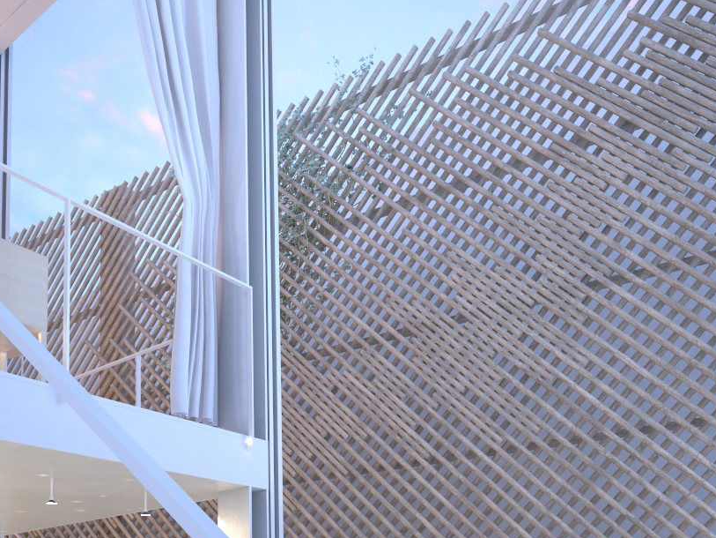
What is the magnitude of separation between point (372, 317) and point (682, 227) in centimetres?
170

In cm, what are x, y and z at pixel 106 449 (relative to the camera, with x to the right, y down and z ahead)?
(-67, 45, 189)

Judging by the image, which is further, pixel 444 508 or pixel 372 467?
pixel 444 508

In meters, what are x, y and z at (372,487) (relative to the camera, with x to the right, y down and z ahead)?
(0.09, 1.18, 4.03)

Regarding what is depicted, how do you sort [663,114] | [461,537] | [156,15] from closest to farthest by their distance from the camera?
1. [156,15]
2. [461,537]
3. [663,114]

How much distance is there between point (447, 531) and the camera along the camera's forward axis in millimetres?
5017

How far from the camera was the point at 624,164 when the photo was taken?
403 centimetres

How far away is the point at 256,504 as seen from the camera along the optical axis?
2319 mm

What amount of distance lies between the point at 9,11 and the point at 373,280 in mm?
2173

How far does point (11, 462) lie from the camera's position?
188 centimetres

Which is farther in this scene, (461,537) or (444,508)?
(444,508)

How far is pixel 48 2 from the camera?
4149 mm

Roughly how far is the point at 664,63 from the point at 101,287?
13.3 feet

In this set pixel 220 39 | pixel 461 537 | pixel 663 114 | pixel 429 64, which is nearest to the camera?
pixel 220 39

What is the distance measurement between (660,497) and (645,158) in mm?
1657

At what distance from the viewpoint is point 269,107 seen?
2989 mm

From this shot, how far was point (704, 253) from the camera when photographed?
364 cm

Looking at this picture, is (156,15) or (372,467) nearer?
(156,15)

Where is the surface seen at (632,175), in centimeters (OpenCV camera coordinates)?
(134, -41, 400)

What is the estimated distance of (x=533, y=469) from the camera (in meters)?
4.82

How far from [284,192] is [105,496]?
306 cm

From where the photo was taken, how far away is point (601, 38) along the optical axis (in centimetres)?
446

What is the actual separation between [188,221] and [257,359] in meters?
0.48
